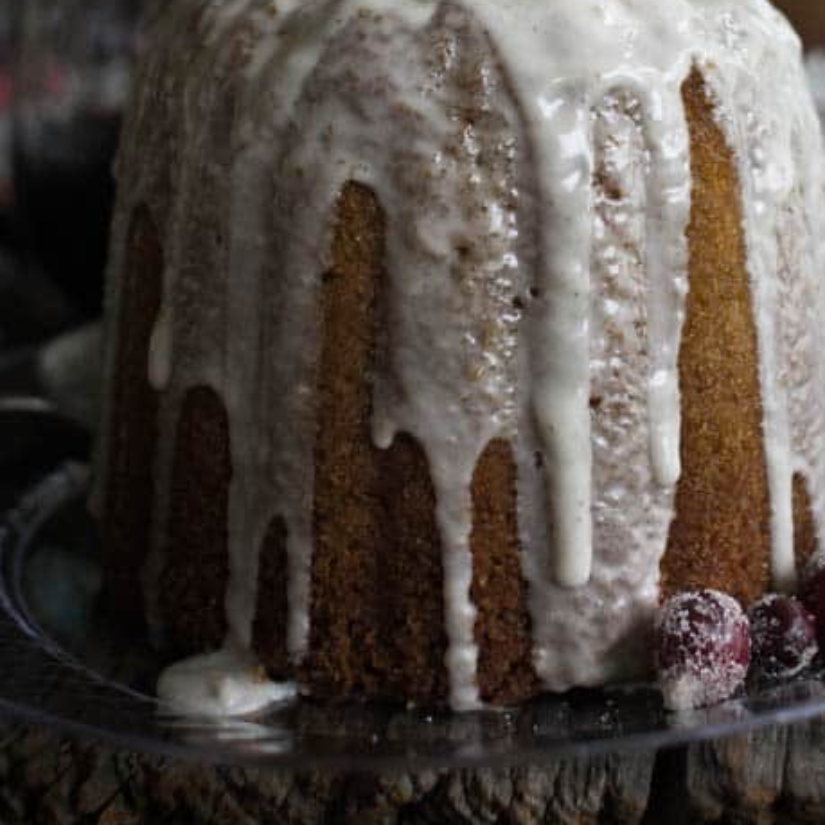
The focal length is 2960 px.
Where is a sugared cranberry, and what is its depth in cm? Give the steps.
Position in the image: (701, 647)
Endpoints: (692, 707), (709, 590)
Size in the image = sqrt((709 - 692)^2 + (707 - 590)^2) = 118 px
Real size: about 2.1 cm
Depth = focal length * real size / size in the image = 2960 * 2.1 / 118 = 52.7 cm
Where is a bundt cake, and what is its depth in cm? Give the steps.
Position in the image: (462, 324)
Endpoints: (117, 610), (791, 33)
Size in the image = sqrt((791 - 117)^2 + (610 - 33)^2) = 887 px
Real size: about 16.2 cm
Depth = focal length * real size / size in the image = 2960 * 16.2 / 887 = 54.1 cm
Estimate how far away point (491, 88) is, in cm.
52.7
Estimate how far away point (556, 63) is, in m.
0.529
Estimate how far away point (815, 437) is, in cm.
57.1
